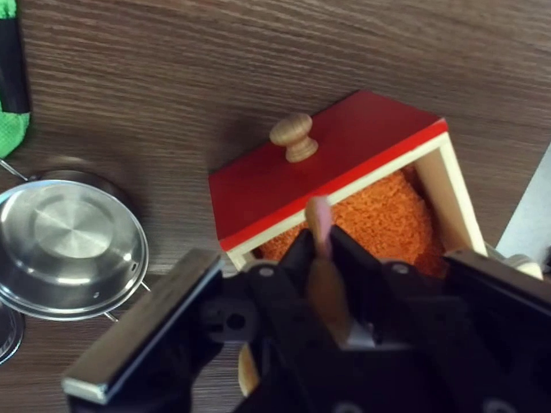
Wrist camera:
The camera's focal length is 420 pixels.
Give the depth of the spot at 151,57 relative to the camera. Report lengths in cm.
24.3 cm.
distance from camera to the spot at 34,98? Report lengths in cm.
23.9 cm.
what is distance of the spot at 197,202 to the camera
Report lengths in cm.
29.3 cm.
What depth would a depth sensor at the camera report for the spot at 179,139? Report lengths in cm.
26.9 cm.
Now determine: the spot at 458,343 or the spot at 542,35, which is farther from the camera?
The spot at 542,35.
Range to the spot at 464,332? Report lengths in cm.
9.3 cm.
